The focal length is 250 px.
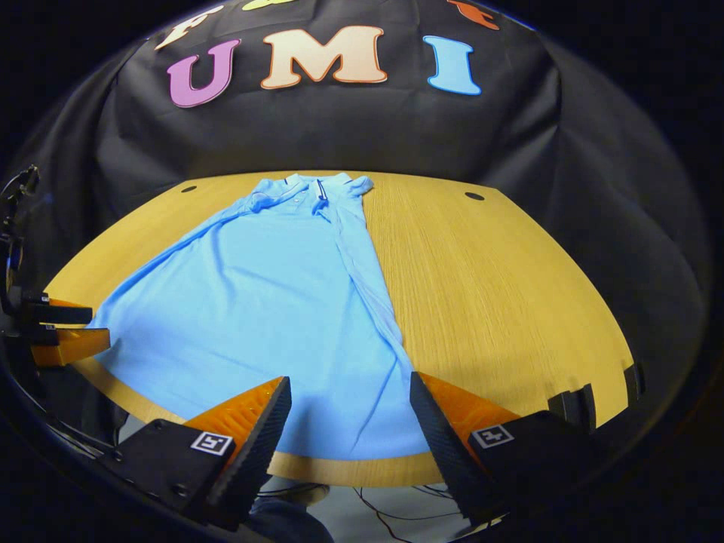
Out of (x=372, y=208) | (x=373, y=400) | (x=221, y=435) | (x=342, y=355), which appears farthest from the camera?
(x=372, y=208)

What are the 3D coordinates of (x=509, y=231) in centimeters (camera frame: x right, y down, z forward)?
(30.0, -9.2, 41.8)

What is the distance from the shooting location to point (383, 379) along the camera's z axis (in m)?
0.178

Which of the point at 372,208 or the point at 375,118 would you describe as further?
the point at 375,118

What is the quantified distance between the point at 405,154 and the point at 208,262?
0.631 m

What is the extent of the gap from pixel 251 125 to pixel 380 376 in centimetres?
77.8

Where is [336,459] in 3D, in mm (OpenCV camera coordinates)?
(-15, 151, 120)

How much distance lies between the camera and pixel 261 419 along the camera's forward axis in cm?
8.4

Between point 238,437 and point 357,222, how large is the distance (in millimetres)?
347

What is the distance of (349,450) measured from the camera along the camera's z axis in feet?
0.416

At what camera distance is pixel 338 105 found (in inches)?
20.58

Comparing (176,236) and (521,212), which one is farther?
(521,212)

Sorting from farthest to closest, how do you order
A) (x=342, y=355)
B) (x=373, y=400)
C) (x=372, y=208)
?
(x=372, y=208), (x=342, y=355), (x=373, y=400)

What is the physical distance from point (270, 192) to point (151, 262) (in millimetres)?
322

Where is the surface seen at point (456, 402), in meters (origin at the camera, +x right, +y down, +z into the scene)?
(0.050, 0.075, 0.100)

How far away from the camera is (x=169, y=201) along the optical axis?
0.498 m

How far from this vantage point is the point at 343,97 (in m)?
0.502

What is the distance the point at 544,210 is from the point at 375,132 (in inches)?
29.47

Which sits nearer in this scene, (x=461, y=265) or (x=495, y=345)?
(x=495, y=345)

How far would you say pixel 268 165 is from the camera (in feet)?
2.154

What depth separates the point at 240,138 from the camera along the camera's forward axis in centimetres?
56.9

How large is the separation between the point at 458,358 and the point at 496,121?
80.1 centimetres

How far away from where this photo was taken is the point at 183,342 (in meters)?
0.184
